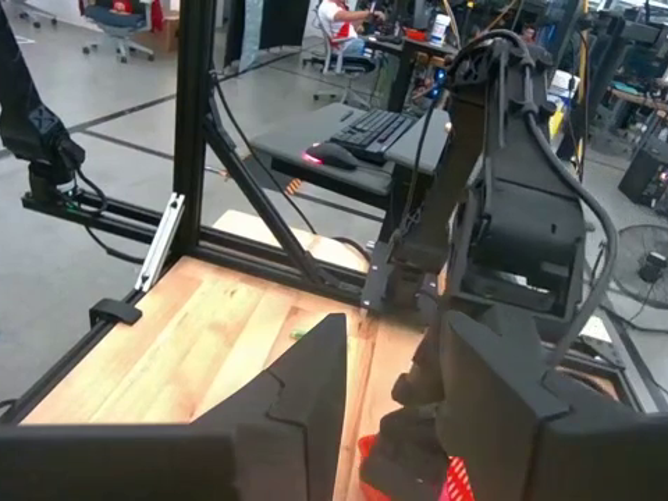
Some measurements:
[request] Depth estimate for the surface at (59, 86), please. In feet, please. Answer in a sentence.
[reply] The surface at (59, 86) is at a depth of 12.3 ft.
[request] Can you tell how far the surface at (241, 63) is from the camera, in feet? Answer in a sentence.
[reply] The picture puts the surface at (241, 63) at a depth of 17.0 ft.
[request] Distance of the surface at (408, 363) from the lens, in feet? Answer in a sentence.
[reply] The surface at (408, 363) lies at roughly 2.1 ft from the camera.
